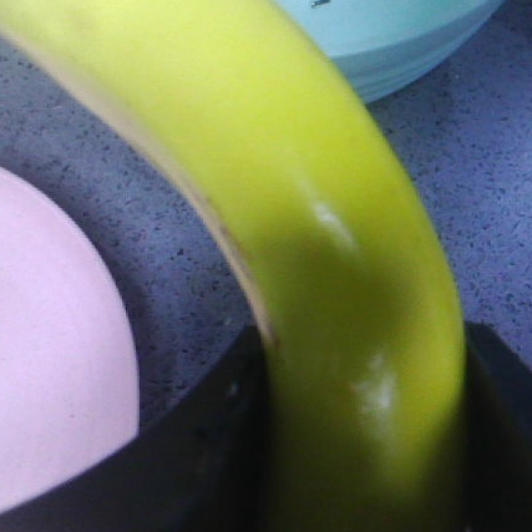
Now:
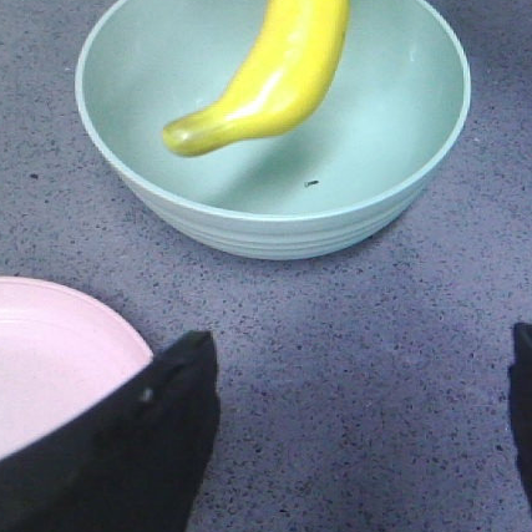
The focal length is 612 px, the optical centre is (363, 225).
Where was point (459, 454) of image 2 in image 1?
hidden
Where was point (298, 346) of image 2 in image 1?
hidden
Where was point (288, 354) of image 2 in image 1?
hidden
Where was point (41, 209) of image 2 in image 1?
out of view
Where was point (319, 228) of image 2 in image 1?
hidden
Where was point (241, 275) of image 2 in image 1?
hidden
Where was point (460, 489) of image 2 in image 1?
hidden
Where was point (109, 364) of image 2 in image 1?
[40, 263]
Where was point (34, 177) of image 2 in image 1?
out of view
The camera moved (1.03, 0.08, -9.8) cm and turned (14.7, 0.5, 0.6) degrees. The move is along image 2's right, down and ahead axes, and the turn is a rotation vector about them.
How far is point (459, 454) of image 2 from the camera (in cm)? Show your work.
In image 1: hidden, so can't triangulate
Estimated depth: about 30.5 cm
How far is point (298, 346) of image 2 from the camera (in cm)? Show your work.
In image 1: hidden, so can't triangulate
Estimated depth: about 32.8 cm
